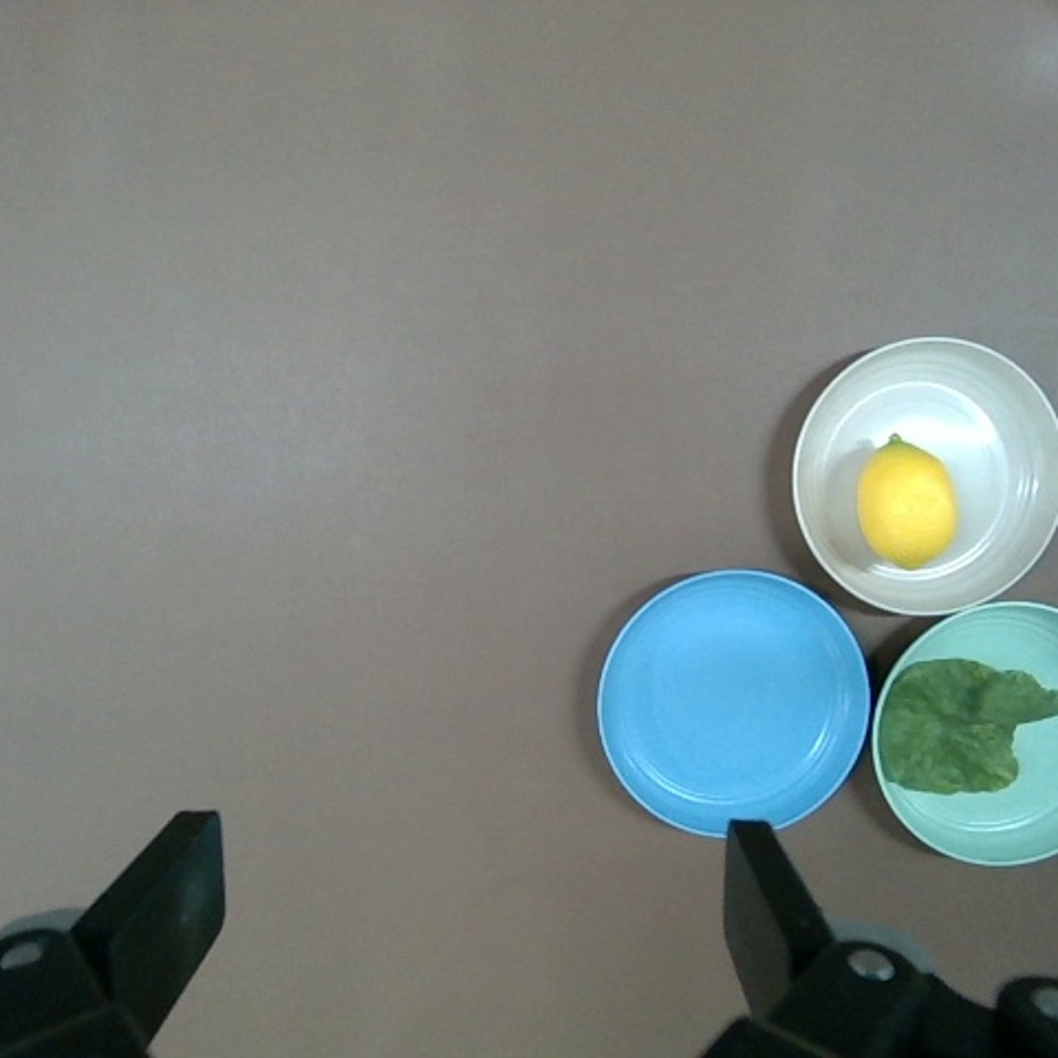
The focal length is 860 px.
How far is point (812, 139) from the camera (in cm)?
61.0
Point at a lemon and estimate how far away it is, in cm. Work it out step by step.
Position in the image: (907, 505)
Edges: (878, 554), (936, 457)
Span in the image = √((936 − 878)² + (554 − 457)²) = 113 px
True span ≈ 7.6 cm
Distance = focal length × true span ÷ span in the image = 860 × 7.6 ÷ 113 = 57.8 cm
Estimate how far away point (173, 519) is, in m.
0.628
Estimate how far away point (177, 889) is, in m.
0.131
